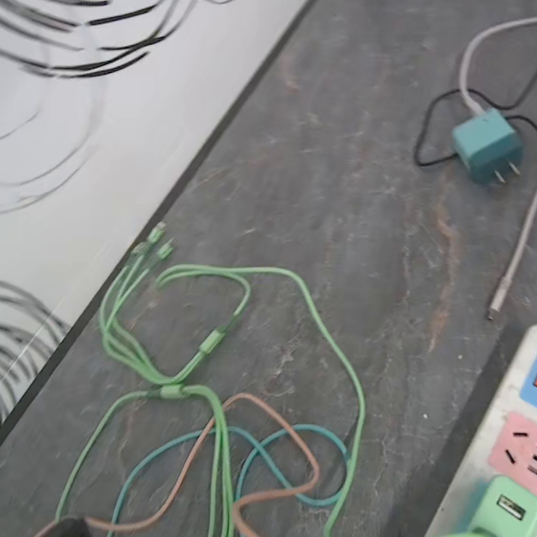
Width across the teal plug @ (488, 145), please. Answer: 46 millimeters or so.
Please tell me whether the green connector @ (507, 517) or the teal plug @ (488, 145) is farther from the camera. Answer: The more distant is the teal plug.
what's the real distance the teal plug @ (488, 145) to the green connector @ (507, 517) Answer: Approximately 256 millimeters.
